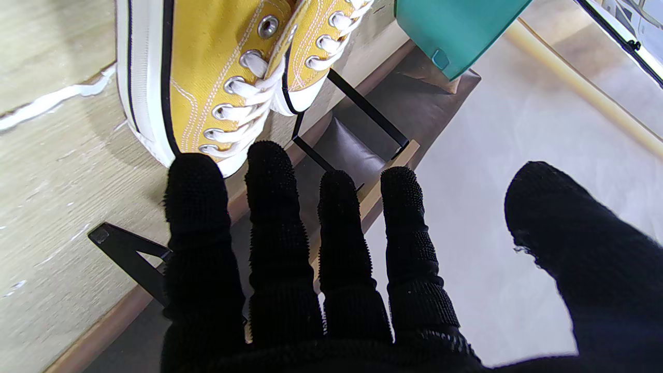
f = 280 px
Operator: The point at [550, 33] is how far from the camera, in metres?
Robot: About 0.783 metres from the camera.
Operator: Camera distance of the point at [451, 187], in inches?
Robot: Its depth is about 23.9 inches.
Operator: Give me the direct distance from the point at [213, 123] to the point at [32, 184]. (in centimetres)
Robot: Roughly 10.2 centimetres.
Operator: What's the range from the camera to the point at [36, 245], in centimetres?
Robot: I'd say 18.6 centimetres.
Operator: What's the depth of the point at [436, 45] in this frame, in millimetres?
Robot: Close to 431 millimetres.
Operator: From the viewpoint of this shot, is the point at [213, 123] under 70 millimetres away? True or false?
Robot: False
